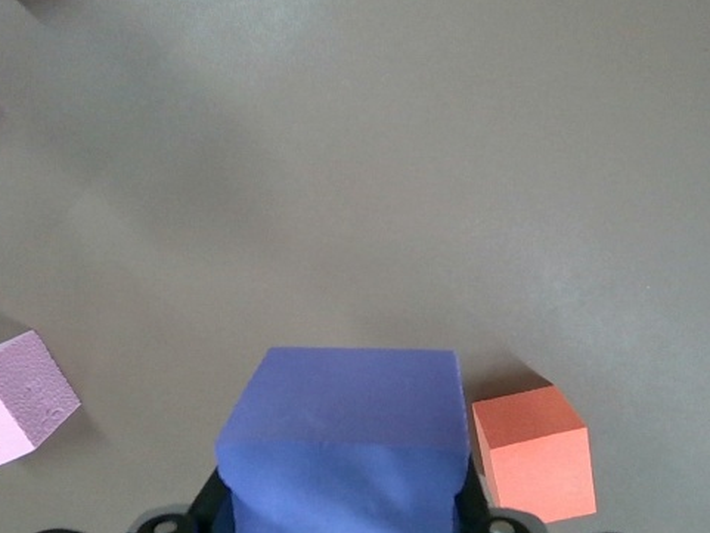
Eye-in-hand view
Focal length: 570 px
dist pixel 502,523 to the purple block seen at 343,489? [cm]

3.6 centimeters

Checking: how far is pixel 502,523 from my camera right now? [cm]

11.4 centimeters

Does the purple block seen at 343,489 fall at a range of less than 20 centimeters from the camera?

yep

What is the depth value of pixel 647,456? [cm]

40.4 centimeters

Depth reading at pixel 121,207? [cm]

36.7 centimeters

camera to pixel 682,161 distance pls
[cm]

35.9 centimeters

